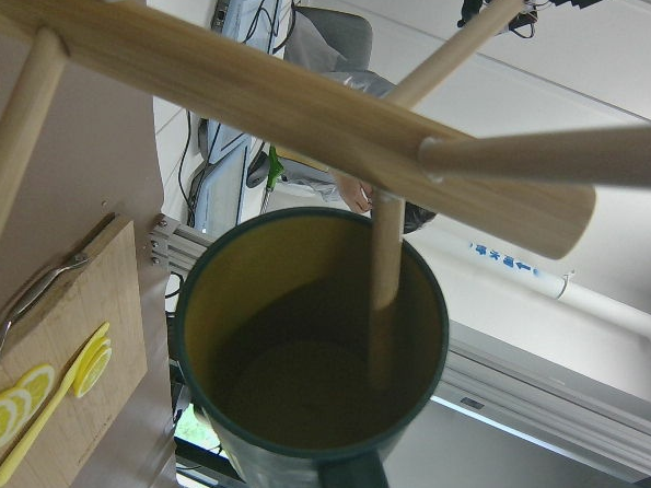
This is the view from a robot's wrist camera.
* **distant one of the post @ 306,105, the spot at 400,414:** The spot at 400,414.
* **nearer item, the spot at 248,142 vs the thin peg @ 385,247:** The thin peg @ 385,247.
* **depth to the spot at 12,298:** 39.8 centimeters.
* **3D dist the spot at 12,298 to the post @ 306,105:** 35.2 centimeters.
